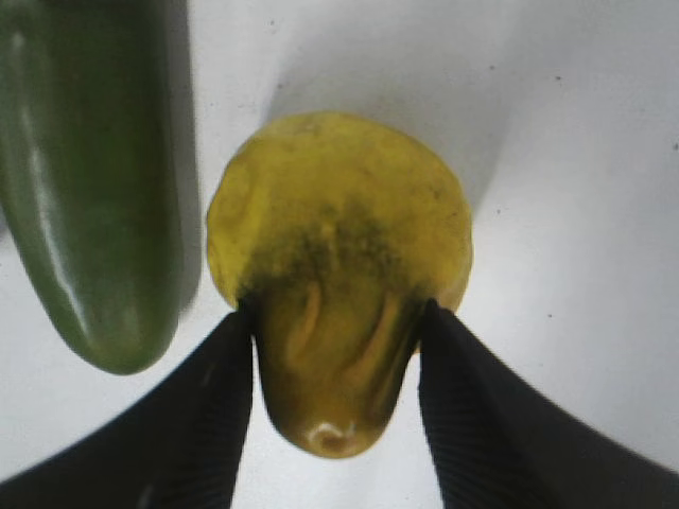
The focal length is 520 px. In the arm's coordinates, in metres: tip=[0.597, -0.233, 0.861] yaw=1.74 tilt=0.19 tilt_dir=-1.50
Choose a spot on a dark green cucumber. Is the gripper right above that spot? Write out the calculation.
Dark green cucumber: at (90, 180)
Spot straight below the gripper: (337, 344)
Gap right in the picture: about -0.072 m
Gap up in the picture: about 0.028 m
Picture right, in the arm's axes = (cos(yaw), sin(yaw)) = (cos(1.74), sin(1.74)) = (-0.168, 0.986)
Picture up, in the arm's axes = (-sin(yaw), cos(yaw)) = (-0.986, -0.168)
Move = gap right * picture right + gap up * picture up = -0.072 * (-0.168, 0.986) + 0.028 * (-0.986, -0.168) = (-0.016, -0.076) m
Target = tip + move = (0.597, -0.233) + (-0.016, -0.076) = (0.581, -0.309) m
Length of the move = sqrt((-0.016)^2 + (-0.076)^2) = 0.078 m
Lined up (within 0.02 m)? 0.078 >= 0.02, so no
